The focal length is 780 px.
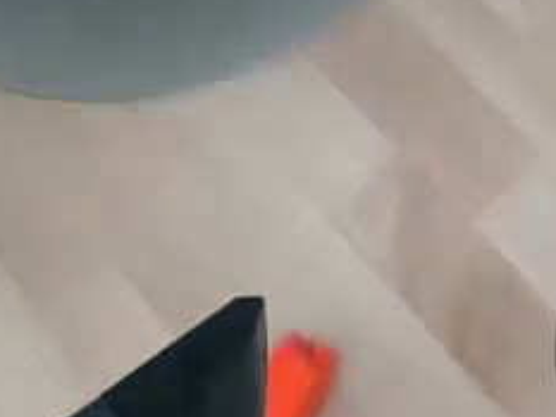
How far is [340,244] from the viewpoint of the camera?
0.367 m

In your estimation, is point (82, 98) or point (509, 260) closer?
point (509, 260)

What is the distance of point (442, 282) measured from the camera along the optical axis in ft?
1.159

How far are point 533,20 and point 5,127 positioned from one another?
277mm

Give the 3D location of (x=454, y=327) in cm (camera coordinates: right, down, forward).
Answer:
(8.1, 5.4, 34.8)

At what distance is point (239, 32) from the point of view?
0.398 m

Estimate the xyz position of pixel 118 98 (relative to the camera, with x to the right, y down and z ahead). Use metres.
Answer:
(-0.082, -0.057, 0.406)

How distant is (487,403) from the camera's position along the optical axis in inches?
13.33

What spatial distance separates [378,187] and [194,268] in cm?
9.8

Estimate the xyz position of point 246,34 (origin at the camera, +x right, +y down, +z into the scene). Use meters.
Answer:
(-0.015, -0.089, 0.397)

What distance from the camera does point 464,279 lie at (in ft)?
1.153

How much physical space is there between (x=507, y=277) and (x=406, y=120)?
0.292ft

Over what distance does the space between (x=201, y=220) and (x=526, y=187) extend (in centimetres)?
15.7

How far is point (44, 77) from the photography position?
417 millimetres

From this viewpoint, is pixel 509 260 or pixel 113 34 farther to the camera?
pixel 113 34

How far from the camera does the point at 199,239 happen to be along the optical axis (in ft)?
1.257

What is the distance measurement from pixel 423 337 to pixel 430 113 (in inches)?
4.22

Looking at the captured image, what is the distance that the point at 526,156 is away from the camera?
356 millimetres

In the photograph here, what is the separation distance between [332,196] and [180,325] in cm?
9.7

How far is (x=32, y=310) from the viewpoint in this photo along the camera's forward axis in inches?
15.56
